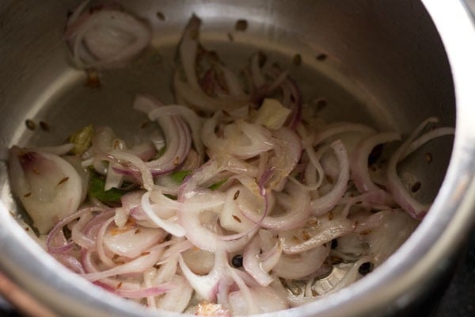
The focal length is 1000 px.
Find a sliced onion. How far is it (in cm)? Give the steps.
Pixel: (395, 179)
Edge pixels: (402, 208), (427, 119)
Span in the image = √((427 - 402)² + (208 - 119)²) = 92 px
Actual span ≈ 3.6 cm
Depth = focal length × actual span / span in the image = 1000 × 3.6 / 92 = 39.1 cm
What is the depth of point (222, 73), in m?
0.437
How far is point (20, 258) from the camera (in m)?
0.309
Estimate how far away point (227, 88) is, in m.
0.434
